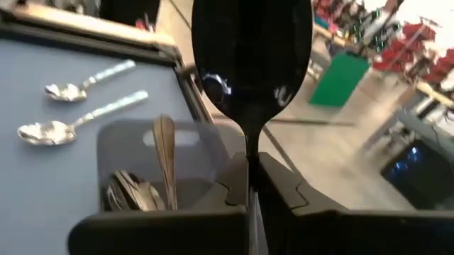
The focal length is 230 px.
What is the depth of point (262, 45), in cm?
9.3
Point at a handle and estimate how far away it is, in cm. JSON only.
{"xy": [126, 64], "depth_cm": 41.9}
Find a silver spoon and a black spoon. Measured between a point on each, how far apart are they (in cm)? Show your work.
Silver spoon: at (52, 133), depth: about 24.9 cm
Black spoon: at (252, 34), depth: about 9.2 cm
Difference in the image plane: about 20.5 cm
Depth difference = 24.9 - 9.2 = 15.7 cm
Distance = sqrt(difference in the image plane^2 + depth difference^2) = sqrt(20.5^2 + 15.7^2) = 25.8 cm
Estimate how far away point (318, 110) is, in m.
2.90
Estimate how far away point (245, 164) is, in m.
0.09
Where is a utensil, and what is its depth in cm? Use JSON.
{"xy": [167, 144], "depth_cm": 17.9}
